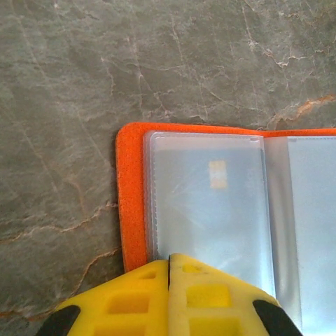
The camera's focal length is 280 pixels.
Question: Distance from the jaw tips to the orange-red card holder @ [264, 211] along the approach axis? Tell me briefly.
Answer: 1.2 inches forward.

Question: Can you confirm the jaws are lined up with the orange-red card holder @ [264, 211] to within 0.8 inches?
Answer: No.

